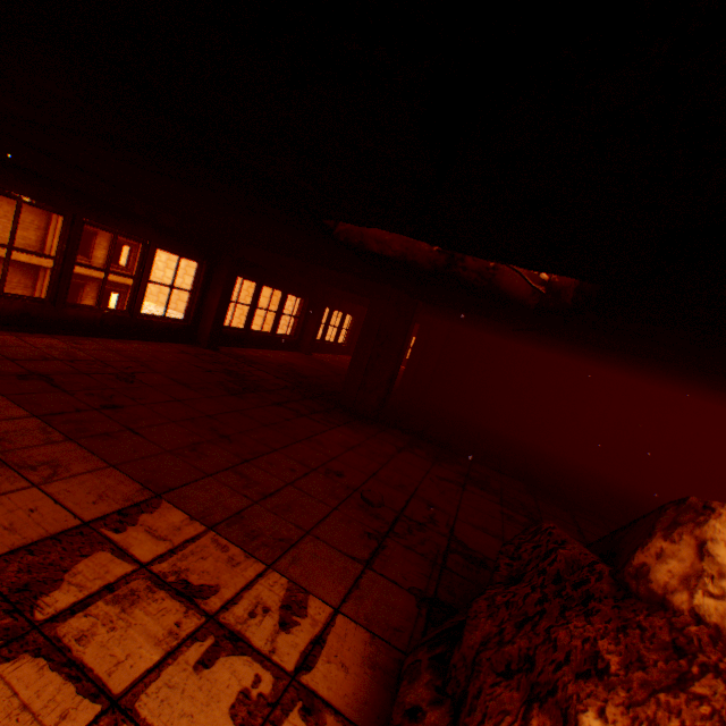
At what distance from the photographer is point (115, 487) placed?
2846mm

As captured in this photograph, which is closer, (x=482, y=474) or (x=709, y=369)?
(x=709, y=369)

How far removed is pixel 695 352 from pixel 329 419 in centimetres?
499

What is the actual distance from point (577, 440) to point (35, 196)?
13.1 m

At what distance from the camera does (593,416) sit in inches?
408

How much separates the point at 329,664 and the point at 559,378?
1058cm

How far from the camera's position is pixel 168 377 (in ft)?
19.2

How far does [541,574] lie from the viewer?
5.16ft

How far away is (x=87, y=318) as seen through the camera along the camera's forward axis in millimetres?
6613

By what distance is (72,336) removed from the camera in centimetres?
631

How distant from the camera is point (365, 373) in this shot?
24.4ft

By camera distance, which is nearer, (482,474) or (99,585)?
(99,585)

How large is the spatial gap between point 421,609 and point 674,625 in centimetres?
183

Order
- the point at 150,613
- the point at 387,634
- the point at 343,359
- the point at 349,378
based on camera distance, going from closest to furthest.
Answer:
the point at 150,613 < the point at 387,634 < the point at 349,378 < the point at 343,359

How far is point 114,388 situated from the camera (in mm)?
4707

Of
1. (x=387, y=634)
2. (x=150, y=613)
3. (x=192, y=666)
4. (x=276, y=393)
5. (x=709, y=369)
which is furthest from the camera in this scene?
(x=276, y=393)

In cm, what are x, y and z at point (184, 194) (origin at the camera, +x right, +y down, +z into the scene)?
(-230, -216, 466)

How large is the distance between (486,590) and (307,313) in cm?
1247

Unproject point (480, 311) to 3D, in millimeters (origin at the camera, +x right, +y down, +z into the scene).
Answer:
(1905, -838, 5891)

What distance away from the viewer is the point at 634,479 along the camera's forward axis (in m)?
10.0

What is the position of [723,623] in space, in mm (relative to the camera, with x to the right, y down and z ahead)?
(1160, 838, 1169)

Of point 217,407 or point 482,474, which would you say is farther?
point 482,474

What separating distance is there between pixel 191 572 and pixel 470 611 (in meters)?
1.72
